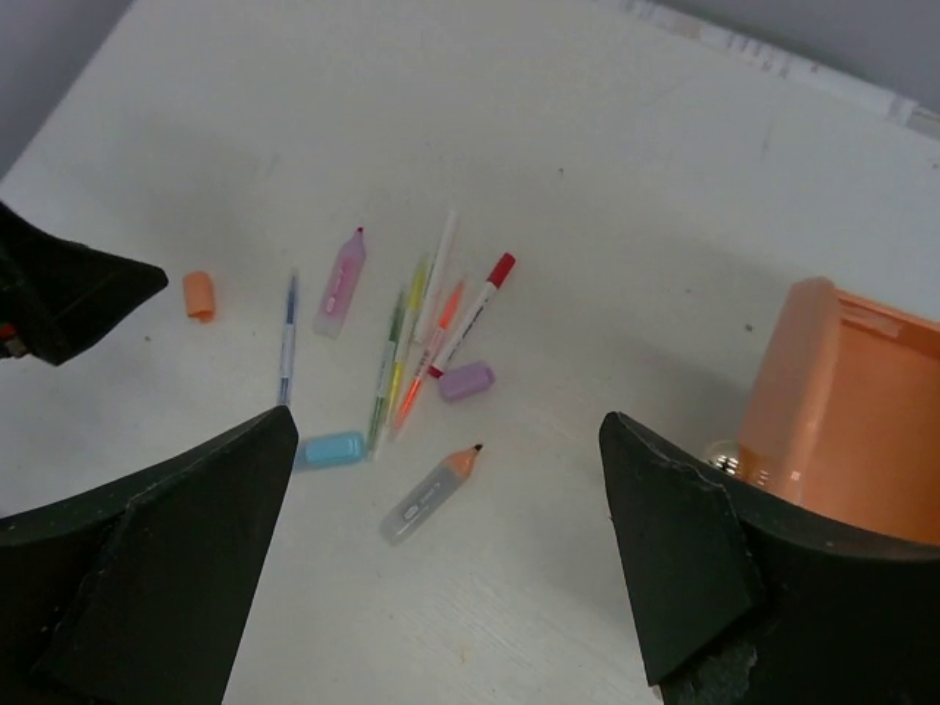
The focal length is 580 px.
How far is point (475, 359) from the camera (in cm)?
48.8
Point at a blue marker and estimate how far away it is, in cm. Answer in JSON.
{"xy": [295, 278], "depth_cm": 52.5}
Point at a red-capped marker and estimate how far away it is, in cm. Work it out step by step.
Location: (507, 260)
Endpoints: (432, 376), (511, 254)
Apparent size = sqrt((511 - 432)**2 + (376 - 254)**2) = 145 px
Real size ~ 12.5 cm
Depth = focal length * real size / apparent size = 580 * 12.5 / 145 = 50.0 cm
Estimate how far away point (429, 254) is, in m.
0.511
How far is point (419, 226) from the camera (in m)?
0.518
